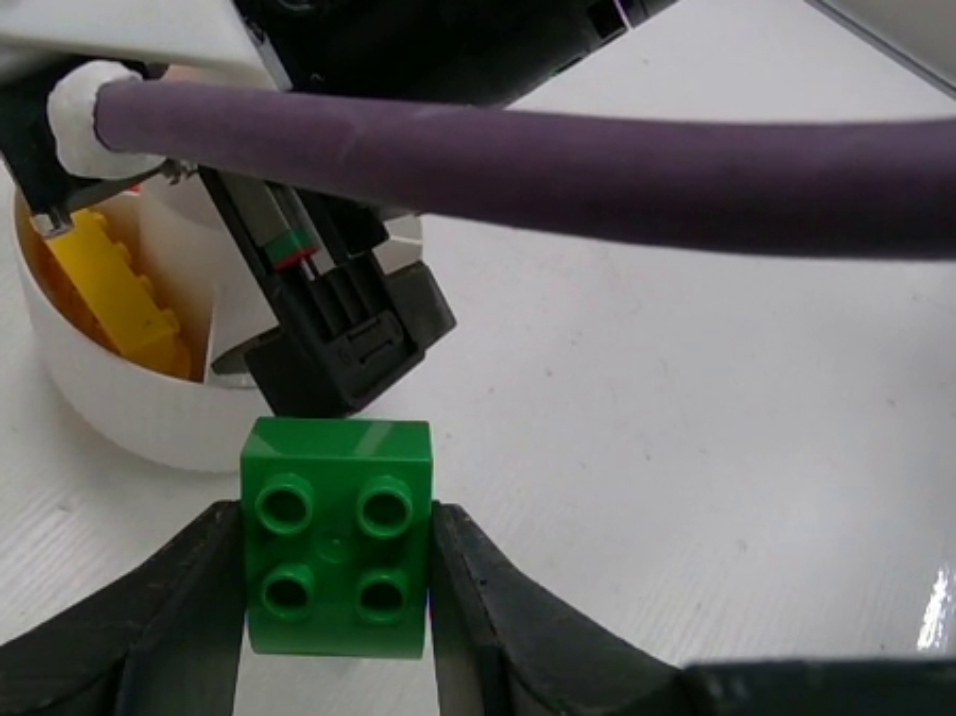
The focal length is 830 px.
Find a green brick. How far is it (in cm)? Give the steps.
Pixel: (334, 491)
Endpoints: (331, 656), (337, 422)
Size in pixels = √((337 − 331)² + (656 − 422)²) = 234 px
Actual size ≈ 4.1 cm
Distance from the camera = focal length × actual size / size in pixels = 830 × 4.1 / 234 = 14.5 cm
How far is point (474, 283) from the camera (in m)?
0.434
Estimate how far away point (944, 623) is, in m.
0.408
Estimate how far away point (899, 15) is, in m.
0.665
